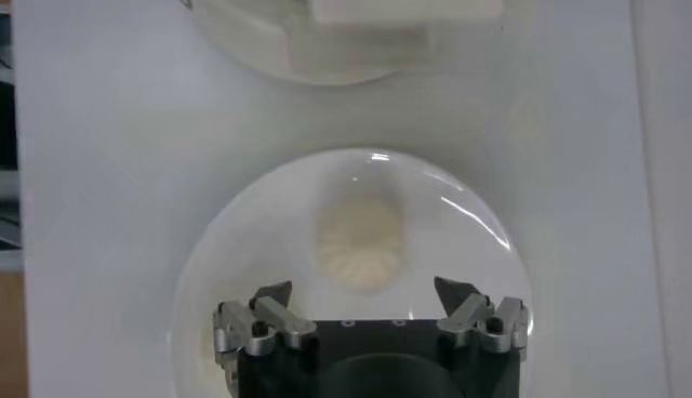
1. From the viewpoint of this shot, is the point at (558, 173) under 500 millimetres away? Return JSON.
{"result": true}
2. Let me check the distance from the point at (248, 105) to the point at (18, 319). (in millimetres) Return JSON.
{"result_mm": 1052}
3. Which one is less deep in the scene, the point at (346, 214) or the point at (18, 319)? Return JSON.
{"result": "point at (346, 214)"}
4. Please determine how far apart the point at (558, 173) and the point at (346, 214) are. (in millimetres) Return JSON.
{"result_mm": 216}
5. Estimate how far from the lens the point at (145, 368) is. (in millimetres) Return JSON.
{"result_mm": 293}
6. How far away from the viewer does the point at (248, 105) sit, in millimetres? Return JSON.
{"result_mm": 317}
